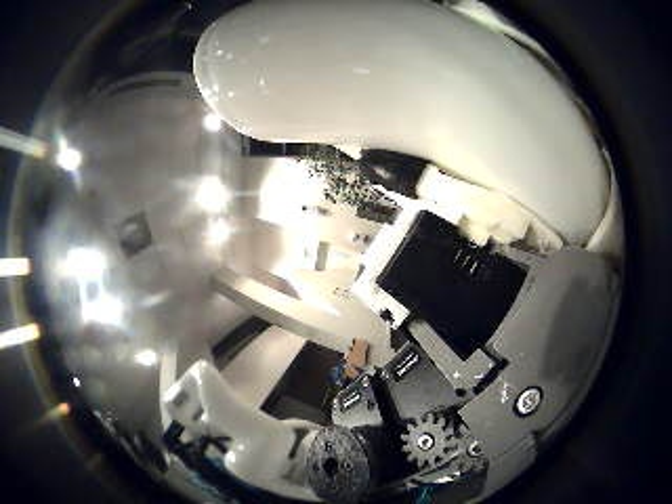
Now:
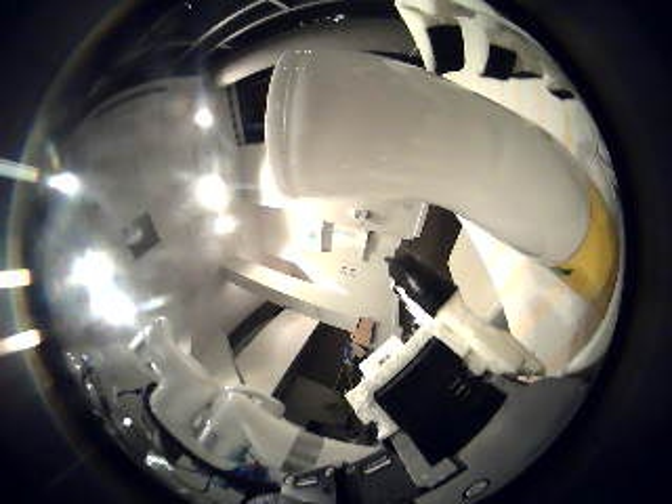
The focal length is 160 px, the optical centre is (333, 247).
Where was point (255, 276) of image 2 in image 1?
[244, 288]
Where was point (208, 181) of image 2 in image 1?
[209, 187]
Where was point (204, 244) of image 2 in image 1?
[197, 251]
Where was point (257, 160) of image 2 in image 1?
[260, 173]
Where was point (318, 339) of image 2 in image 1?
[304, 359]
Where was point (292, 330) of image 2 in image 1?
[278, 349]
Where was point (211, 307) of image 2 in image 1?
[196, 318]
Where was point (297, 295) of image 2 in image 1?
[286, 311]
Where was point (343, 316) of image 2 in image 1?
[334, 336]
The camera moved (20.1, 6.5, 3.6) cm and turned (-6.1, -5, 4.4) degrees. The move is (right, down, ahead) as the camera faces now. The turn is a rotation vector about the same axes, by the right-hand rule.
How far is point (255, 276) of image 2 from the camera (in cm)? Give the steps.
In image 1: (244, 288)
Lens distortion: too large to triangulate
Estimated depth ≈ 320.2 cm
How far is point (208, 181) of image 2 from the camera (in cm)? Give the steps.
In image 1: (209, 187)
Lens distortion: too large to triangulate
Estimated depth ≈ 243.7 cm
